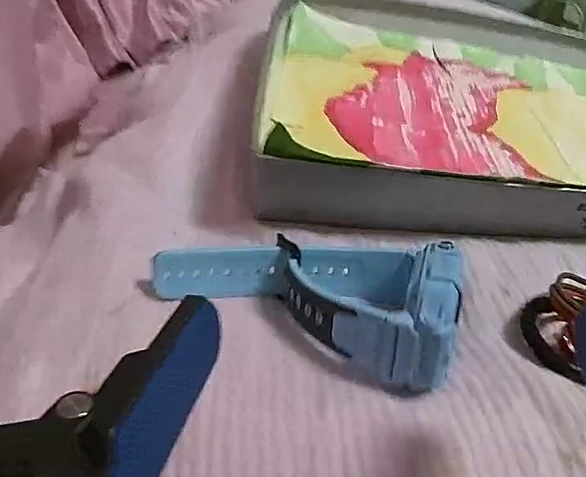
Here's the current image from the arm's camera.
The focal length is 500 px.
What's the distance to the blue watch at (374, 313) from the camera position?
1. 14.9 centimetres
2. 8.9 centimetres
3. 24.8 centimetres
1. 14.9 centimetres

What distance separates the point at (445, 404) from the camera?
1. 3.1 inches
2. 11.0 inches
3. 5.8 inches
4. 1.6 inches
3. 5.8 inches

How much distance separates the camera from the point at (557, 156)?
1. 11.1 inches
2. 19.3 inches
1. 11.1 inches

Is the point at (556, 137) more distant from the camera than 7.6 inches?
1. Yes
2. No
1. Yes

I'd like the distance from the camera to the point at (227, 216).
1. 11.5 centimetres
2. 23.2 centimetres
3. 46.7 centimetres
2. 23.2 centimetres

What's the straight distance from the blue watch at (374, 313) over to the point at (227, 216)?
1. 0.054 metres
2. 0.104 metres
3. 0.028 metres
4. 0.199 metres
2. 0.104 metres

